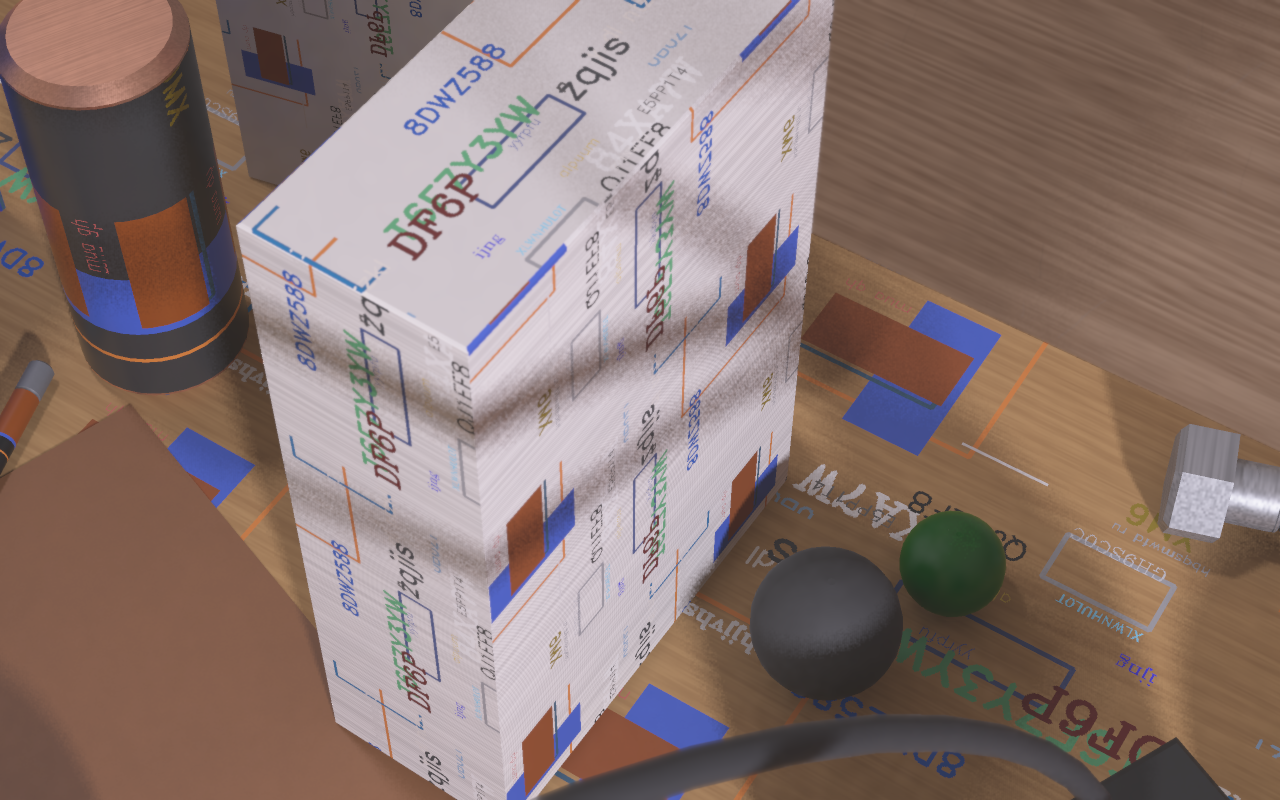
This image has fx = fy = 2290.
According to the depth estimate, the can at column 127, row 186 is 25.1 inches from the camera.
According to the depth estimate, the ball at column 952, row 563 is 25.4 inches from the camera.
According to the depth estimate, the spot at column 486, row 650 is 21.7 inches from the camera.
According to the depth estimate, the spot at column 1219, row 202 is 68.6 inches from the camera.
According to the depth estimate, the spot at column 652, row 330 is 21.3 inches from the camera.
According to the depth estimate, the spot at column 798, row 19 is 20.8 inches from the camera.
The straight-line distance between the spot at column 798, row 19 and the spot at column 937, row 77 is 52.0 inches.
